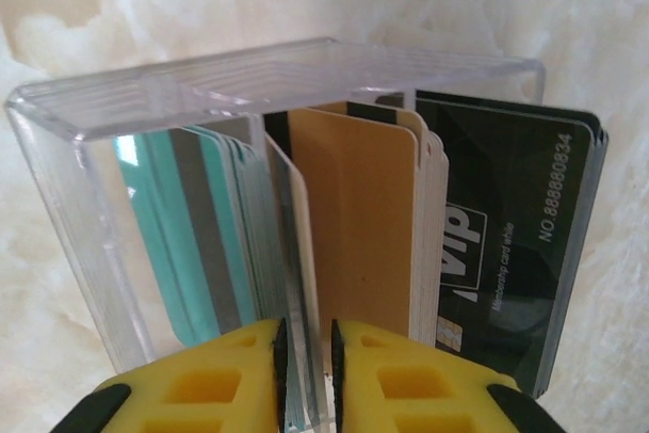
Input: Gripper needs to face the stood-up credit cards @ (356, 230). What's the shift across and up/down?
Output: Right by 1 centimeter; up by 2 centimeters
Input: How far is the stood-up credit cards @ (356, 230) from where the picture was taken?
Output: 10 centimeters
